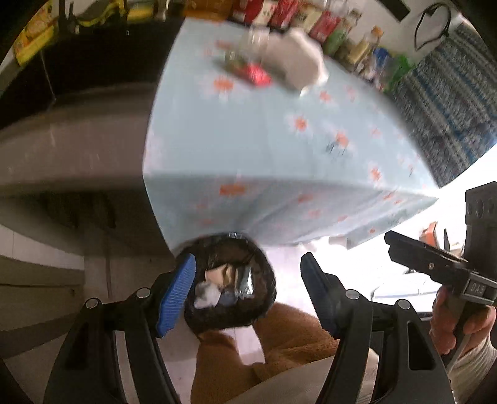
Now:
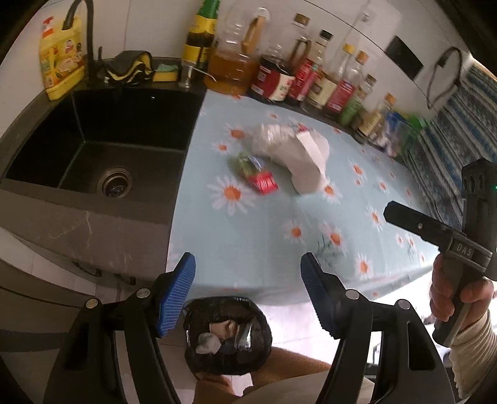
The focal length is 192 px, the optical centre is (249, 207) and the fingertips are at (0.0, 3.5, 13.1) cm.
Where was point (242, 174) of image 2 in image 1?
[232, 68]
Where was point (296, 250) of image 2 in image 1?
[304, 143]
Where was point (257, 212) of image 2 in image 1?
[253, 101]
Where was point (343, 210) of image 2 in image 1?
[343, 117]
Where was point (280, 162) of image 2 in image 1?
[272, 61]
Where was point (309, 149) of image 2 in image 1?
[305, 44]
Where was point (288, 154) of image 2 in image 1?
[281, 51]
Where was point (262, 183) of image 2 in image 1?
[256, 73]
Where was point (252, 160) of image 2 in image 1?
[243, 56]
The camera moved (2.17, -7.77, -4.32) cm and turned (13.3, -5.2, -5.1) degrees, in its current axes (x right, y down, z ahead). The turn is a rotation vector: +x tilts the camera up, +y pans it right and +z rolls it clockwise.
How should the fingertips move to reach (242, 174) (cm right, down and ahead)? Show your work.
Same point in image 1: (232, 68)
Lens distortion: too large to triangulate
Depth by eye ≈ 28.7 cm
Right of the camera ≈ -1.0 cm
Down from the camera ≈ -5.1 cm
Offset = (right, down, depth) - fingertips = (-1.0, -5.1, 28.7) - (0.0, 3.5, 13.1) = (-1.0, -8.6, 15.6) cm
Between the fingers? no
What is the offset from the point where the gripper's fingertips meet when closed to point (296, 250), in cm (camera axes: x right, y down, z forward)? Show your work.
Same point in image 1: (304, 143)
Lens distortion: too large to triangulate
Depth by eye ≈ 25.0 cm
Right of the camera ≈ 6.4 cm
Down from the camera ≈ 5.8 cm
Offset = (right, down, depth) - fingertips = (6.4, 5.8, 25.0) - (0.0, 3.5, 13.1) = (6.4, 2.3, 11.9) cm
Between the fingers? no
